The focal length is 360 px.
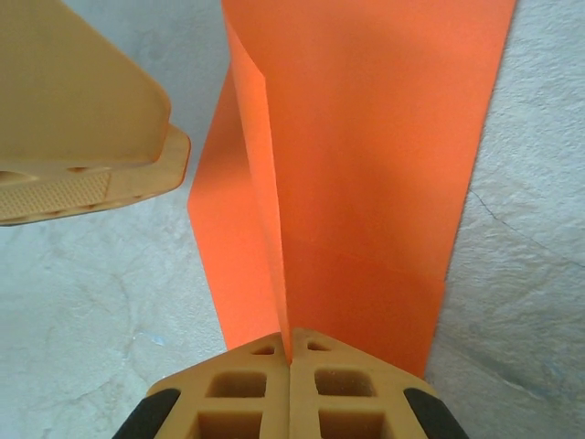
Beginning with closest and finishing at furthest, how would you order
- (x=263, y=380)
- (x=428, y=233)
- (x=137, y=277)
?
(x=263, y=380), (x=428, y=233), (x=137, y=277)

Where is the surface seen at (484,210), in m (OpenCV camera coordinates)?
(0.046, -0.002, 0.085)

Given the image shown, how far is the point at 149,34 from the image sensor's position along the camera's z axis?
0.184 meters

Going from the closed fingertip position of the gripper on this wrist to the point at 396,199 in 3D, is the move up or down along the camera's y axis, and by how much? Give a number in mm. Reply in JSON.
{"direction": "up", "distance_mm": 39}

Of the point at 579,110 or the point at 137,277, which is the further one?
the point at 137,277

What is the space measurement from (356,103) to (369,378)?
76mm

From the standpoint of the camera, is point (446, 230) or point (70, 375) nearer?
point (446, 230)

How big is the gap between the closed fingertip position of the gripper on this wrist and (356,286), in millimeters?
24

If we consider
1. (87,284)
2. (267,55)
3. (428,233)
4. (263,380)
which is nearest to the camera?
(263,380)

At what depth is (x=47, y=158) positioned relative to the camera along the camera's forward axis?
0.056 m

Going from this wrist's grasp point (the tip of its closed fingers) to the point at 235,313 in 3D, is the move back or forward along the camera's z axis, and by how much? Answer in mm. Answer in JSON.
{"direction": "forward", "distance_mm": 30}

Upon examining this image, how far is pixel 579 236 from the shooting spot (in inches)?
2.92

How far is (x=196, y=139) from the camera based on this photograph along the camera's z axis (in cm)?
15.0

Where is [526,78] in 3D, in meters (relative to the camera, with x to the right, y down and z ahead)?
(0.056, -0.033, 0.084)

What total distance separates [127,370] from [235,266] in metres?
0.074

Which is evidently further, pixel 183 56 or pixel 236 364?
pixel 183 56

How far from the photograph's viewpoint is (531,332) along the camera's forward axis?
0.076m

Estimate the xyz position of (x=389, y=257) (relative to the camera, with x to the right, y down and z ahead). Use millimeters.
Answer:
(27, 11, 98)

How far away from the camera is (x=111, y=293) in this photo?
0.169 m

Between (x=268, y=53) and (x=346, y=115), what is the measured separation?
1.53 inches

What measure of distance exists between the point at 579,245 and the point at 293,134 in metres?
0.078

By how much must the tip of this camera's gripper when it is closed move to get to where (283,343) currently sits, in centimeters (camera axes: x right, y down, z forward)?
(-0.2, -0.5, -1.2)

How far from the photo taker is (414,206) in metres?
0.096

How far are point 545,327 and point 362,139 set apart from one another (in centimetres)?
6.4

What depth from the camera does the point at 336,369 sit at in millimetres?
72

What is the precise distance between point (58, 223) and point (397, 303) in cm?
20.4

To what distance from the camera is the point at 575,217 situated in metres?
0.075
